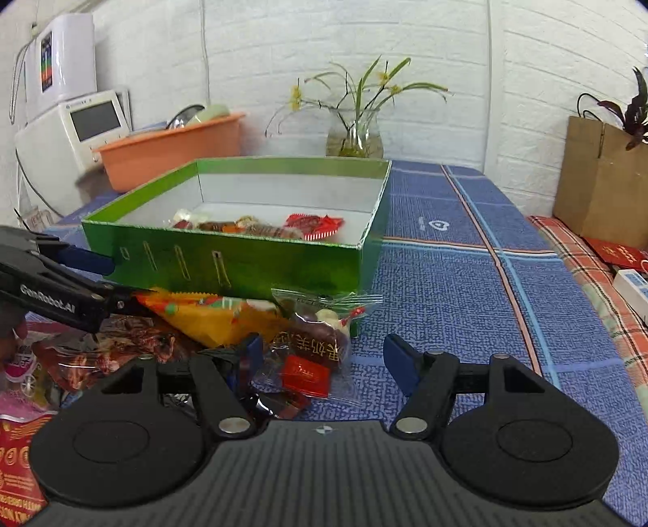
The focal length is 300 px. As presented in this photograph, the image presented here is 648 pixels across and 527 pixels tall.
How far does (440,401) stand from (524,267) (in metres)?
0.26

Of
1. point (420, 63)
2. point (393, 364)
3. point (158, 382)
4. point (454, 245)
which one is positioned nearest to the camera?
point (158, 382)

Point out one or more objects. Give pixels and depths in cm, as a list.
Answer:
- orange snack packet [214, 318]: 15.4 cm
- vase [354, 135]: 51.0 cm
- orange basin [170, 146]: 44.5 cm

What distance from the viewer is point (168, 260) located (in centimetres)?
20.3

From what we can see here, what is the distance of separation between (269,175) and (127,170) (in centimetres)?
34.7

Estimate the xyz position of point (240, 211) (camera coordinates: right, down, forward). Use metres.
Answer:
(-0.112, -0.068, 0.383)

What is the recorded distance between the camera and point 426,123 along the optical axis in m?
0.57

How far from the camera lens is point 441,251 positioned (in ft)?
0.94

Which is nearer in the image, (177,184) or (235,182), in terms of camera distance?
(177,184)

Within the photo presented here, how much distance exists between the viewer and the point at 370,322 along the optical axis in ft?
0.68

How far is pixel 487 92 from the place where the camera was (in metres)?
0.50

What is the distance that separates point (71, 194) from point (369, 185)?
2.588ft

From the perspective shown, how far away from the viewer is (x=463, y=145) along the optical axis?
0.58m

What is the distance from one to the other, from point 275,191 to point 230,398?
35.0cm

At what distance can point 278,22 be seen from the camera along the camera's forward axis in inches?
20.01

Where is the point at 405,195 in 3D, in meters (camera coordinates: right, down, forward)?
(0.117, -0.101, 0.430)

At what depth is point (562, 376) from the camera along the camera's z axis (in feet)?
0.48

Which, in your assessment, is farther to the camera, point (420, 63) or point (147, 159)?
point (420, 63)
